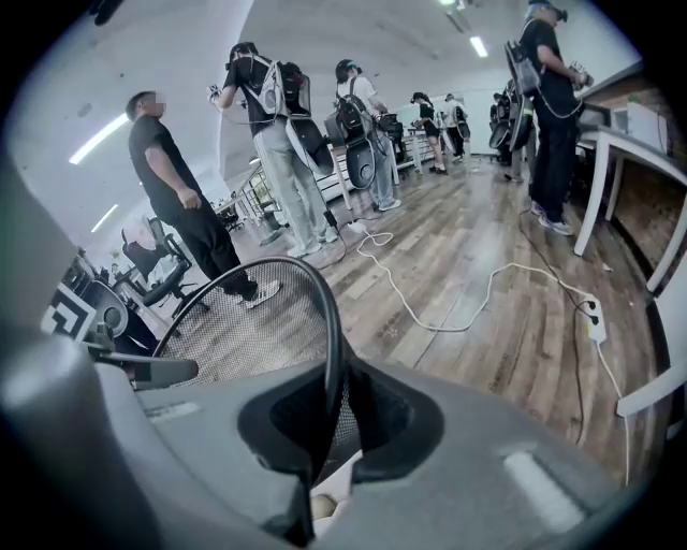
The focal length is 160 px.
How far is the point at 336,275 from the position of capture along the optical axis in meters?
1.019

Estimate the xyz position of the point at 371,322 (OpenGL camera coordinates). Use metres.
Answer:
(0.116, -0.200, -0.684)

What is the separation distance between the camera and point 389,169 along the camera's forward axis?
1.445 meters

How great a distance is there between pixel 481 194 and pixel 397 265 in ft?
5.019

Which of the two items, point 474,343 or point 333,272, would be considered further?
point 333,272

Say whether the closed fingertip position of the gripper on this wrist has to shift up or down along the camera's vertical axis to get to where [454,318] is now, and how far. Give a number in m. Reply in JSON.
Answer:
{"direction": "down", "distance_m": 0.114}

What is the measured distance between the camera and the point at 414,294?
28.39 inches

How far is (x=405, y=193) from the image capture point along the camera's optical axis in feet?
6.261

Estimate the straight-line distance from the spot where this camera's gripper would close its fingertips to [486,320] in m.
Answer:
0.703

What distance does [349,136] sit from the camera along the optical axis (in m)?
1.235

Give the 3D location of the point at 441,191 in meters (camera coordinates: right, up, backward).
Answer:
(1.180, 1.043, -1.674)

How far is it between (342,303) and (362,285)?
149mm

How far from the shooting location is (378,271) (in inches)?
36.56

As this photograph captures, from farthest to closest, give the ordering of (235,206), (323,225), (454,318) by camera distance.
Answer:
(235,206) → (323,225) → (454,318)

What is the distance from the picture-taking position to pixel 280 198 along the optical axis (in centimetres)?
105.5

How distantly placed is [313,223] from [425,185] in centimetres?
182.0

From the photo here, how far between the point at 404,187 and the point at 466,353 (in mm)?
2405

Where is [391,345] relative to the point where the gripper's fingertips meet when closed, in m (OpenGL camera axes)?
(0.183, -0.208, -0.472)

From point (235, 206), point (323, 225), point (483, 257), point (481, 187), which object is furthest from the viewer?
point (235, 206)

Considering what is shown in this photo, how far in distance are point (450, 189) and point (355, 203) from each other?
1.254 metres

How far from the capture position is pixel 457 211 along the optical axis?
1.208m

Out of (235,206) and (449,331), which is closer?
(449,331)

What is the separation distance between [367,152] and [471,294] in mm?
1485

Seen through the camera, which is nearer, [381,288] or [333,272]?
[381,288]

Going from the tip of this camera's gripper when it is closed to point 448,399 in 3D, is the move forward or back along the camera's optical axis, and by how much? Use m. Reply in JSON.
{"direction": "back", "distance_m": 0.054}

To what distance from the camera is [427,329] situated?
1.894 ft

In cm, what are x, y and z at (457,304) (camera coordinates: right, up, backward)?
(48.2, -11.8, -60.7)
